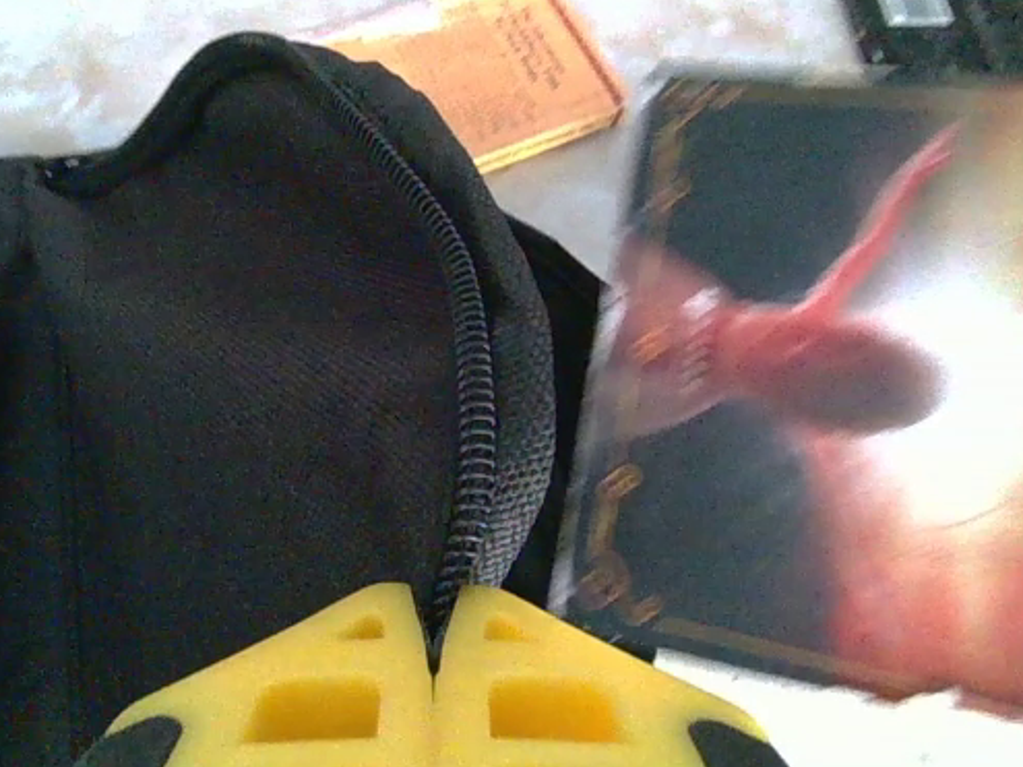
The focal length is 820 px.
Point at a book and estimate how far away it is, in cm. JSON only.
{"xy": [840, 482], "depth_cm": 17.7}
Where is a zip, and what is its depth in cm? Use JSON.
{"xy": [480, 441], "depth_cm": 10.5}
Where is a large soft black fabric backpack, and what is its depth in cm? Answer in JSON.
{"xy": [13, 371], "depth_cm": 31.7}
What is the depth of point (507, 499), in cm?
10.2
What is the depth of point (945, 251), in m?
0.179
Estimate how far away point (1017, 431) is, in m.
0.169
